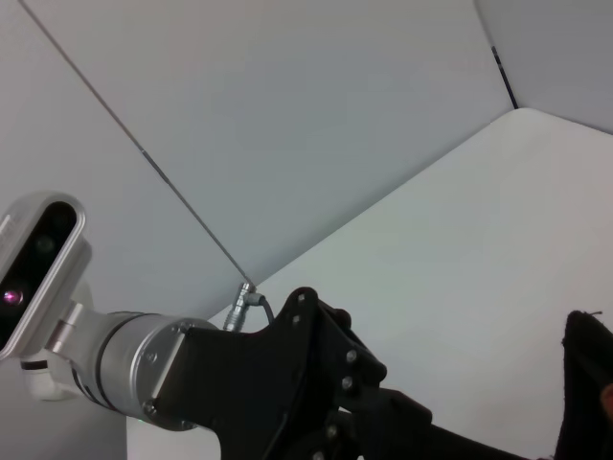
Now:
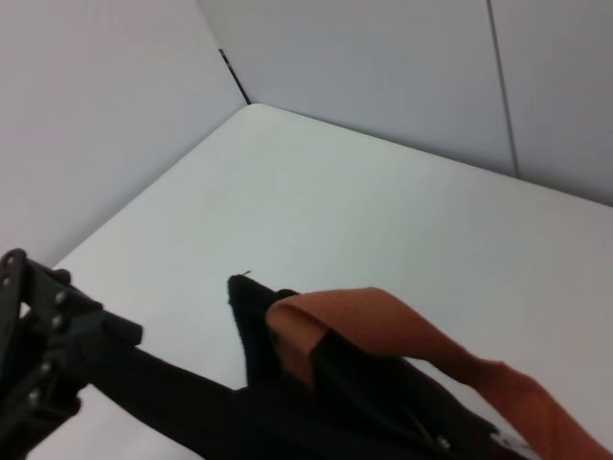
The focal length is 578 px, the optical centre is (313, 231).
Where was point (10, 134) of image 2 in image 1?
[283, 128]
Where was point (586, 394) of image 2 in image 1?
out of view
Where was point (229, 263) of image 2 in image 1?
[476, 279]
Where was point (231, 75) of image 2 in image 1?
[500, 76]
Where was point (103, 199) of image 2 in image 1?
[355, 196]
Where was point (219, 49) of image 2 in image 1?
[492, 48]
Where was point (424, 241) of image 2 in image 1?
out of view
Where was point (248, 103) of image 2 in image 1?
[515, 107]
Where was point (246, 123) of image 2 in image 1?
[511, 128]
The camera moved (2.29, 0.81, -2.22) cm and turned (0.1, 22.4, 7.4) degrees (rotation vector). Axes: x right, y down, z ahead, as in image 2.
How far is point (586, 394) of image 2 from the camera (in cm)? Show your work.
Match in image 1: out of view, so can't triangulate
Depth ≈ 36.7 cm
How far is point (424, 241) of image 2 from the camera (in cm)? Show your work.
Match in image 1: out of view, so can't triangulate
Depth ≈ 50.1 cm
